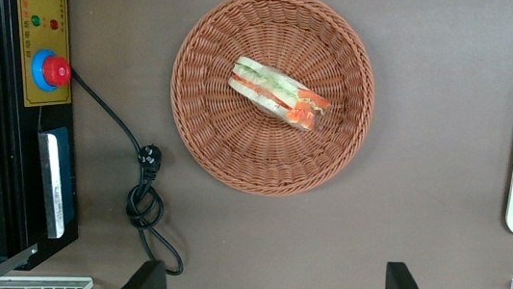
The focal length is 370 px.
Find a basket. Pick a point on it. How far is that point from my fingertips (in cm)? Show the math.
Where the fingertips would meet: at (279, 267), depth ≈ 16.3 cm
Basket: at (286, 31), depth ≈ 56.0 cm
Ahead = object depth - fingertip depth = 56.0 - 16.3 = 39.7 cm
Right of the fingertips ≈ -1.9 cm
Down from the fingertips ≈ -22.7 cm
Straight-line distance = √(ahead² + right² + down²) = √(39.7² + (-1.9)² + (-22.7)²) = 45.8 cm
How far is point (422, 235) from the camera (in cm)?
62.6
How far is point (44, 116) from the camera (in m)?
0.53
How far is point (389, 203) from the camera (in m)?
0.62
